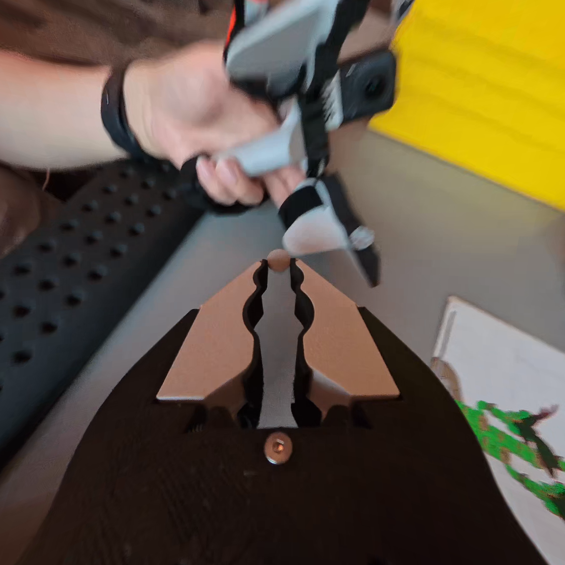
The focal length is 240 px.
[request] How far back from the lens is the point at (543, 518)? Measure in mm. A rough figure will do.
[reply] Depth: 166 millimetres.
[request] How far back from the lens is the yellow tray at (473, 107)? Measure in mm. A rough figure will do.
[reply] Depth: 237 millimetres.
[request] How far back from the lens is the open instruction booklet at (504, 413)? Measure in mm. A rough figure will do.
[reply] Depth: 192 millimetres.
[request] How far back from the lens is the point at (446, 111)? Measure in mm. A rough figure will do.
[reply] Depth: 250 millimetres.
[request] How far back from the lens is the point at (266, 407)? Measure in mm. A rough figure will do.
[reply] Depth: 177 millimetres.
